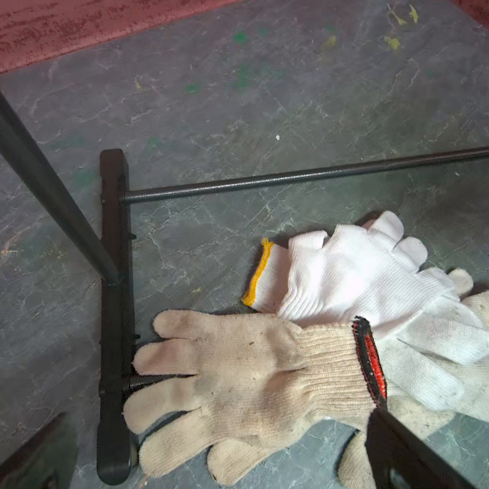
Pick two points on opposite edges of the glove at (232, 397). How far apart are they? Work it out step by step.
Actual size ≈ 18.7 cm
Edges: (133, 393), (374, 404)
Size in the image = √((374 − 133)² + (404 − 393)²) = 241 px
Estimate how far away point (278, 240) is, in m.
0.33
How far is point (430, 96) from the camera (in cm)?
43.2
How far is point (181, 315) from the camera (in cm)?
28.9
